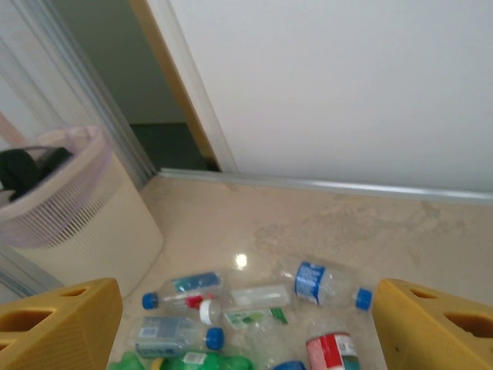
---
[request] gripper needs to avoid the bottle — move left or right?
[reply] left
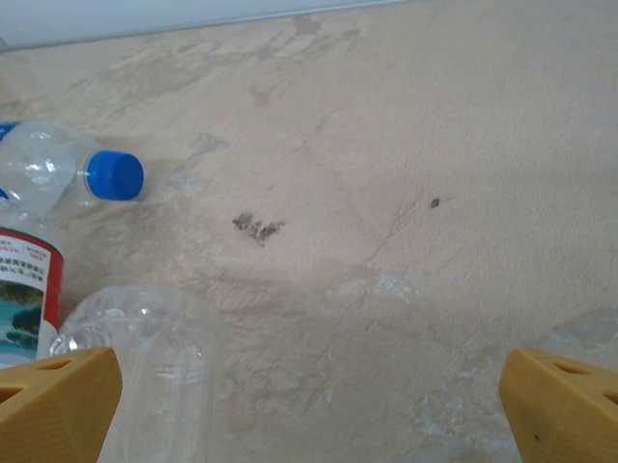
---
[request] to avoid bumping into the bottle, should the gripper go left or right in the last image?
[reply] right
